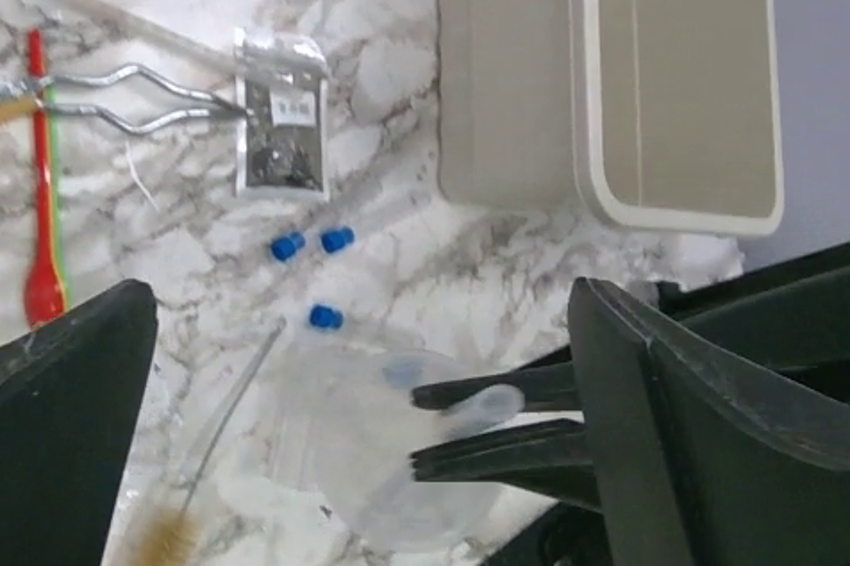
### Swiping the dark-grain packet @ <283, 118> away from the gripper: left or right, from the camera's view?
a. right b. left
b. left

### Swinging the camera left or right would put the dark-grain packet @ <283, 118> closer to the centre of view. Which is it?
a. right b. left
b. left

